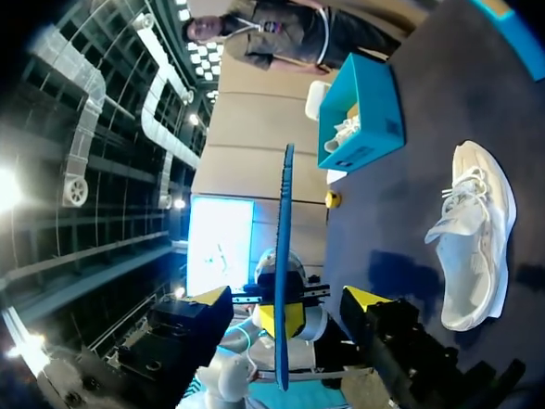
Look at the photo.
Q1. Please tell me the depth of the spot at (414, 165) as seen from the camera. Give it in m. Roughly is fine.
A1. 0.4 metres.

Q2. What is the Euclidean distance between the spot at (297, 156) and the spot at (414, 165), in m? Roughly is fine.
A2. 1.9 metres.

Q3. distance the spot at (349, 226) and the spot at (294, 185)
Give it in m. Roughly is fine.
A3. 1.5 metres.

